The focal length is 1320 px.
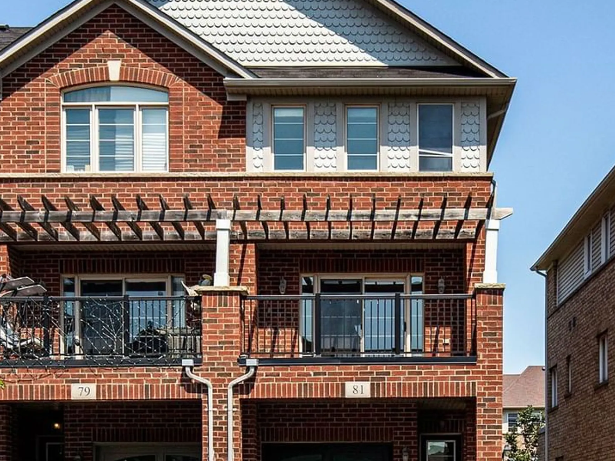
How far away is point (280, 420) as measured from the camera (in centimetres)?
2540

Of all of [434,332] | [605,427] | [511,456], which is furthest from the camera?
[511,456]

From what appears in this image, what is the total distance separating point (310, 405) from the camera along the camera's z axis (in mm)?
25430

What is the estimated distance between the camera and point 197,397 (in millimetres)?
22848

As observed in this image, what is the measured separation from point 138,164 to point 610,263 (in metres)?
12.2

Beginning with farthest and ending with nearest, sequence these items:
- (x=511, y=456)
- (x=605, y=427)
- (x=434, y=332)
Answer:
(x=511, y=456) > (x=605, y=427) > (x=434, y=332)

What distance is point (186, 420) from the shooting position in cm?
2565

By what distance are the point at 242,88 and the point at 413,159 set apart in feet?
11.5

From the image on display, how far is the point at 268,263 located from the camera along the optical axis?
84.0ft

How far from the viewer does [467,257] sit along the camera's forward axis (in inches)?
982

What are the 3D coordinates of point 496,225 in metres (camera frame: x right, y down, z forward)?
(3.38, -0.09, 23.38)

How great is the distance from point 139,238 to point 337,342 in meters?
4.18

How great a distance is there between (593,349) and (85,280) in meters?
14.5

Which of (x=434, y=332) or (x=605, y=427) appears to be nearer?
(x=434, y=332)

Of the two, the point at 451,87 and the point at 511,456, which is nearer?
the point at 451,87

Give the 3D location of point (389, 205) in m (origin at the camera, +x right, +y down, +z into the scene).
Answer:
(1.55, -0.47, 24.83)

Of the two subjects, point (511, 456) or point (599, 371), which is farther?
point (511, 456)

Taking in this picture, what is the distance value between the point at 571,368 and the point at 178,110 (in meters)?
16.7

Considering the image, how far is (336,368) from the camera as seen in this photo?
2263 centimetres

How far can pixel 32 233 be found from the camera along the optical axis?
80.9 feet

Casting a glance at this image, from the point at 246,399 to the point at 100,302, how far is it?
339 centimetres

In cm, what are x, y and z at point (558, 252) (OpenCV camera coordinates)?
(755, 66, 3934)

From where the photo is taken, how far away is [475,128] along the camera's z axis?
2521 centimetres
